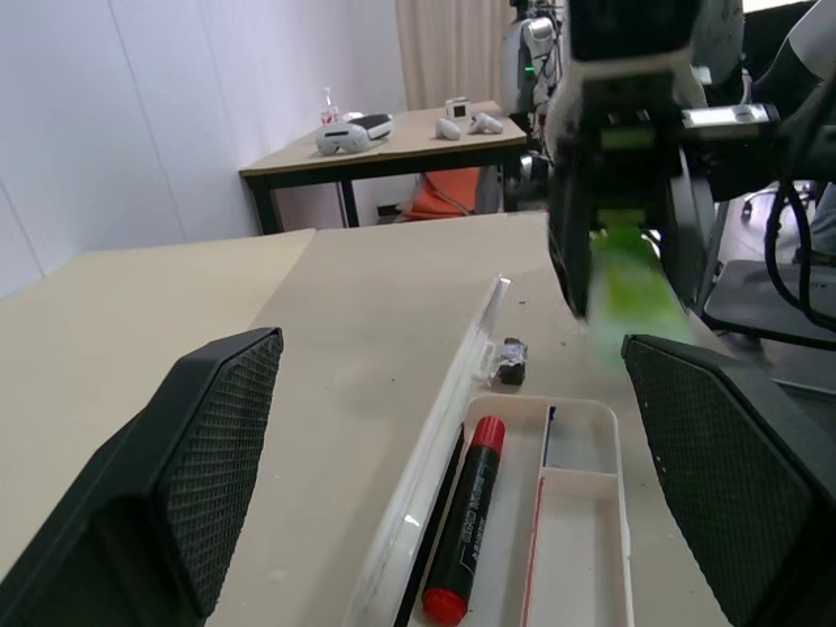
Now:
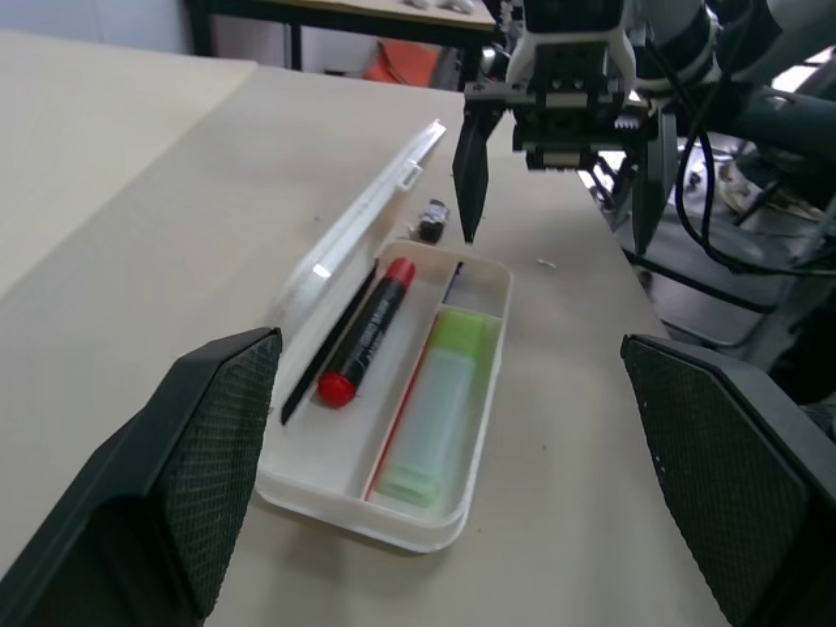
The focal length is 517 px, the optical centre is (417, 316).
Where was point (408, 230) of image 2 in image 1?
[488, 378]
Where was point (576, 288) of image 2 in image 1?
hidden
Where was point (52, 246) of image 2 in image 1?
hidden
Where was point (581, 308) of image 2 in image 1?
hidden
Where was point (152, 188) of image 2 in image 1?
hidden
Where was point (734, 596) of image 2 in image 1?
on the gripper
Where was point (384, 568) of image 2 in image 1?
out of view
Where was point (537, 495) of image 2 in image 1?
out of view
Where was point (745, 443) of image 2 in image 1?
on the gripper
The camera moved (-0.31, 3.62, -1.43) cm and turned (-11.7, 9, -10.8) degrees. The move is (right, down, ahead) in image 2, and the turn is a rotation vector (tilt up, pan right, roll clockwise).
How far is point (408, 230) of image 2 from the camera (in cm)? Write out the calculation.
Same point in image 1: (488, 378)
Lens distortion: small
Corrected for the turn = (488, 378) rotated by (11.7, -9, 10.8) degrees = (404, 277)
Parallax in y = 277 - 230 = 47 px
Pixels from centre = 277 - 316 = -39 px
Depth = (focal length × move down - pixels from centre × move ahead) / parallax = (517 × 3.62 - (-39) × (-1.43)) / 47 = (1871.54 - 55.77) / 47 = 1815.77 / 47 = 38.6 cm
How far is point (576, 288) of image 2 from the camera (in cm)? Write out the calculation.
Same point in image 1: hidden, so can't triangulate
Depth ≈ 34.5 cm
